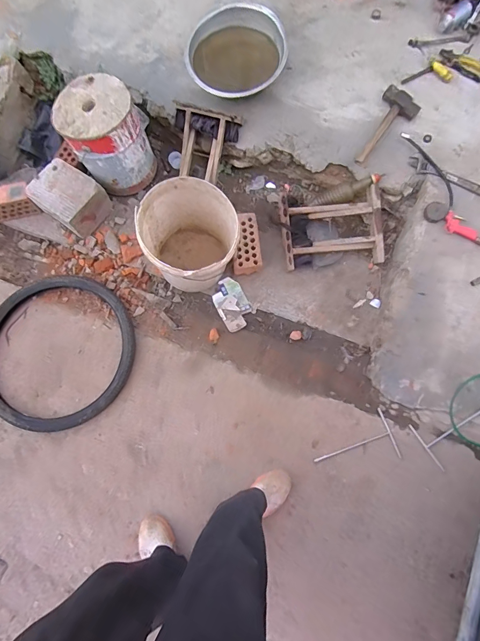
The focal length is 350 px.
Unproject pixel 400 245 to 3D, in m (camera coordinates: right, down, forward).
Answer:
(0.618, -0.288, 1.354)

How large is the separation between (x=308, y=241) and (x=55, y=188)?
0.991 m

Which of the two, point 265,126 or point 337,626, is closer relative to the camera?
point 337,626

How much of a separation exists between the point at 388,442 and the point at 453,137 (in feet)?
3.667

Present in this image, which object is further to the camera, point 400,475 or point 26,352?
point 26,352

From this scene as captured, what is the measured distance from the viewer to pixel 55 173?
1.364m

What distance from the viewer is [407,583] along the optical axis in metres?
1.129

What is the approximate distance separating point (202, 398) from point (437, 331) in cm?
87.7

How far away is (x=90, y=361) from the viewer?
133.1cm

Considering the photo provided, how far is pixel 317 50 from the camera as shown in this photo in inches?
51.72

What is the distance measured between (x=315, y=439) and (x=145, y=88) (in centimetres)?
147.9

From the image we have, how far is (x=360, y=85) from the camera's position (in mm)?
1306

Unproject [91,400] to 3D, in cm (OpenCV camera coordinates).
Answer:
(-54.0, 29.1, 127.8)

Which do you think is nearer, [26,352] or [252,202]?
[26,352]

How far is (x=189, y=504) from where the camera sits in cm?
119.1

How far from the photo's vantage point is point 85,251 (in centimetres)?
143.4

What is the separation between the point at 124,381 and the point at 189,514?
50.9 centimetres

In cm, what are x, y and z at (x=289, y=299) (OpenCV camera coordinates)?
(19.4, -8.3, 137.4)

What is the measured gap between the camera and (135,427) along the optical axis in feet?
4.172

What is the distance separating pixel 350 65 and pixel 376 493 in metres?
1.535

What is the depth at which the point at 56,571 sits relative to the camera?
3.738 feet
